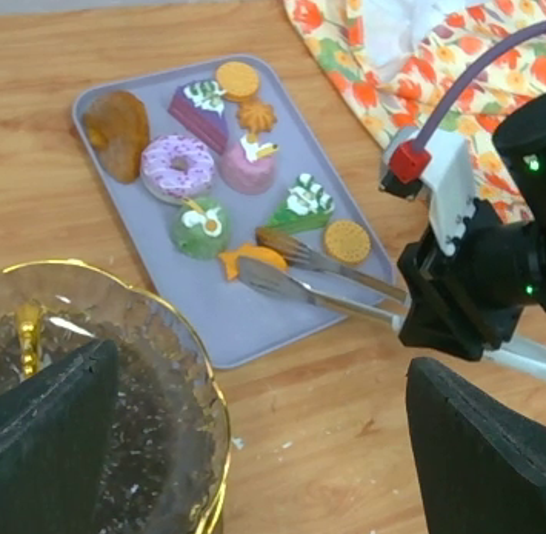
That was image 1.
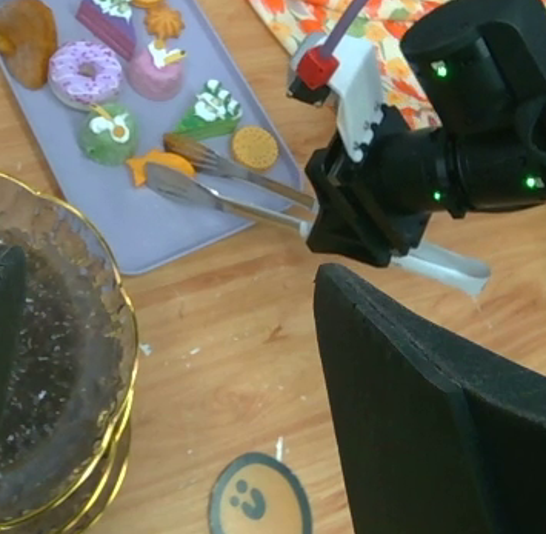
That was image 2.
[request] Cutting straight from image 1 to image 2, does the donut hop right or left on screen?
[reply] Left.
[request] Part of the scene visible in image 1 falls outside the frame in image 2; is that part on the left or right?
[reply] Left.
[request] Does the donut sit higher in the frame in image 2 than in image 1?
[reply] Yes.
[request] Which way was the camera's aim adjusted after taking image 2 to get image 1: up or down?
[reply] Up.
